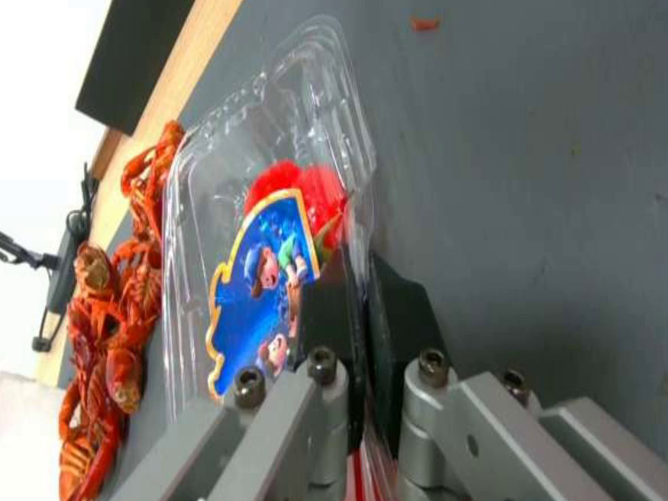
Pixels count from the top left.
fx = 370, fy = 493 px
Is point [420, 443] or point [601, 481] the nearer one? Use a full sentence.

Comparing point [420, 443] with point [601, 481], the nearer to the camera is point [601, 481].

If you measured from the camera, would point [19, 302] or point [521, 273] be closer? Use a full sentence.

Between point [19, 302] and point [521, 273], the lens is nearest to point [521, 273].

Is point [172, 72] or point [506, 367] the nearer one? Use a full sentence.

When point [172, 72] and point [506, 367] are compared by distance to the camera, the closer is point [506, 367].

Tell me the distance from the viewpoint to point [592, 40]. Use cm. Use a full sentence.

In camera coordinates, point [592, 40] has a depth of 10.7 centimetres.

